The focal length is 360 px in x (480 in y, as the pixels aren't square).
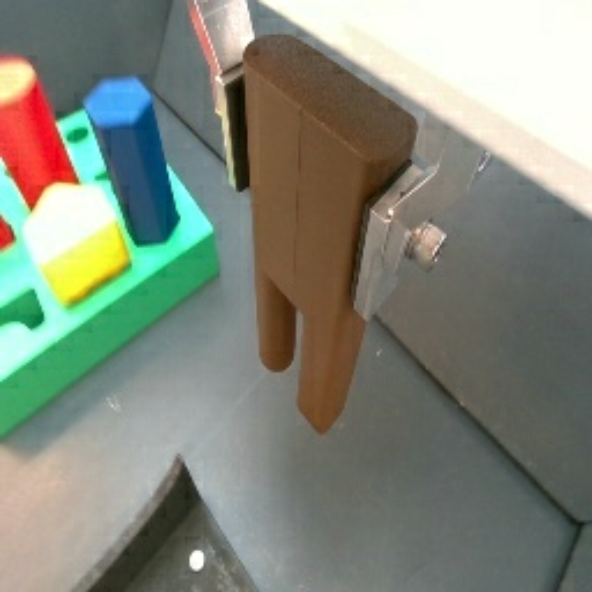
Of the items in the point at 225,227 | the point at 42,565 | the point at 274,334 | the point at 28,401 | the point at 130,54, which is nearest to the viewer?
the point at 274,334

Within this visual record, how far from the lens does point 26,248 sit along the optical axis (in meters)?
0.340

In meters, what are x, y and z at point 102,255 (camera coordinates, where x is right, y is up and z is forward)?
(-0.156, 0.025, 0.300)

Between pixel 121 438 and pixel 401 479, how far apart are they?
24.1cm

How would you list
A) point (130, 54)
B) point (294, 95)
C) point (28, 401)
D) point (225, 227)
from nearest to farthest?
point (294, 95)
point (28, 401)
point (225, 227)
point (130, 54)

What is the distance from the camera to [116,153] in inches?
11.06

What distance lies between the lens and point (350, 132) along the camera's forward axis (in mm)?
107

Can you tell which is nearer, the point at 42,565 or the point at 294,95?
the point at 294,95

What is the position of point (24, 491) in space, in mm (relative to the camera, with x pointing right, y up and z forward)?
(-214, -119, 289)

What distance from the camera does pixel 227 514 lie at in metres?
0.286

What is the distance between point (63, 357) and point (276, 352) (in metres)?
0.206

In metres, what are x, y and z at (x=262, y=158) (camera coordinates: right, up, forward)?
(-0.010, 0.040, 0.140)

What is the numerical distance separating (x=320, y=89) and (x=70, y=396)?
1.046 ft

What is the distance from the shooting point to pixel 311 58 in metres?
0.128

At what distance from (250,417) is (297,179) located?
22.8 cm

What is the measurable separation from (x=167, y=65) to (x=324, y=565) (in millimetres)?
523

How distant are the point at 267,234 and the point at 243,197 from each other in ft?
0.989

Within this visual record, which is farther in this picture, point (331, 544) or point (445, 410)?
point (445, 410)

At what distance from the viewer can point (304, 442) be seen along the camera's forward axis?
314 millimetres

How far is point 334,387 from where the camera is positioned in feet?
0.614

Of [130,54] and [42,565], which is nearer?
[42,565]

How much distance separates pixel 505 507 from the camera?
0.963 ft

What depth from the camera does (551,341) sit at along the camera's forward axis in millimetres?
288
